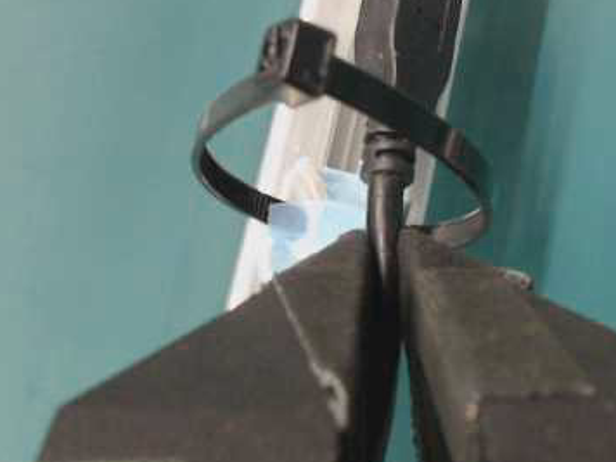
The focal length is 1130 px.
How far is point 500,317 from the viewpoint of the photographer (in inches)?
3.99

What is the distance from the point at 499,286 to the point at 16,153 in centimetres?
12.7

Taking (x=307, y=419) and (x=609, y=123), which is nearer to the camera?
(x=307, y=419)

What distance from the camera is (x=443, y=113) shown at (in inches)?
8.79

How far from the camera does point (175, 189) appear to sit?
0.705 feet

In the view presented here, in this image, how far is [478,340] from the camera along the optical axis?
0.095 metres

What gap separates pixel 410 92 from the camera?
16.2cm

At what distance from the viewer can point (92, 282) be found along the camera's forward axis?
0.209 metres

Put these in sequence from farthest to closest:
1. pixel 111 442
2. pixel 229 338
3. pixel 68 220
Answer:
pixel 68 220
pixel 229 338
pixel 111 442

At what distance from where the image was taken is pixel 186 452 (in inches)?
2.93

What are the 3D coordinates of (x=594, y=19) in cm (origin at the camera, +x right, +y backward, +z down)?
(6.0, -23.3, -4.4)

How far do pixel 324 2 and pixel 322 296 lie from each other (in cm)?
10.7

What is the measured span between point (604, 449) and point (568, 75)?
16.5 cm

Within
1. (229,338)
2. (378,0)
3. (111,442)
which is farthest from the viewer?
(378,0)

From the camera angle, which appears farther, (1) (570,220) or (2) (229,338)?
(1) (570,220)

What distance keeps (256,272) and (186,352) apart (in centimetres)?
9.1

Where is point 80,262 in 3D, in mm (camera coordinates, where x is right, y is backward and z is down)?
(-42, -209, 6)

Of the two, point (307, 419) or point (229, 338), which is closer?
point (307, 419)

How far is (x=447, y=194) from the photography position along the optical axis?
0.719 ft

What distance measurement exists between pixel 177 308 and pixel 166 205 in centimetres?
2.0

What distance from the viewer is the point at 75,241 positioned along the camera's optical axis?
8.28 inches

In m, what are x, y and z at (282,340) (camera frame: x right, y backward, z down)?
(-0.002, -0.099, 0.010)
